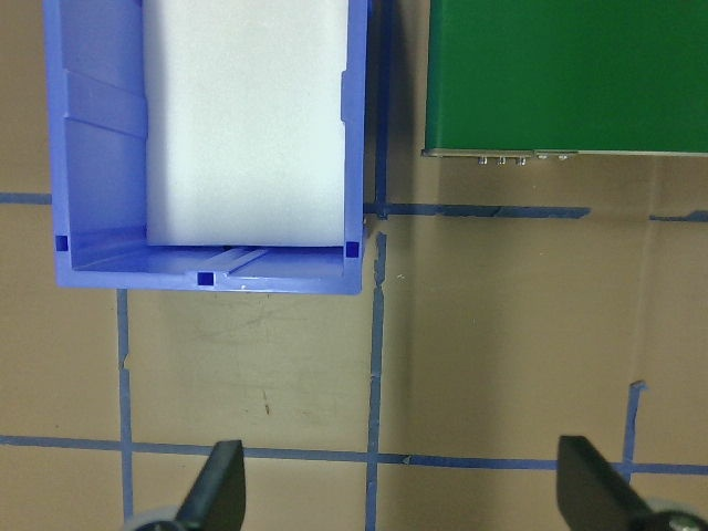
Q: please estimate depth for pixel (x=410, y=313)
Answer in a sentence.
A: That's 18.4 inches.
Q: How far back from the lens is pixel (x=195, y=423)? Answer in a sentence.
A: I'd estimate 19.5 inches.
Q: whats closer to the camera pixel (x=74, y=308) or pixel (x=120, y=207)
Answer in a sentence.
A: It's pixel (x=120, y=207).
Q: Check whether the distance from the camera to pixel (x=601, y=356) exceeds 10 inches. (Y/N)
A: Y
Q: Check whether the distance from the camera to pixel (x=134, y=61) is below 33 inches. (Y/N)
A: Y
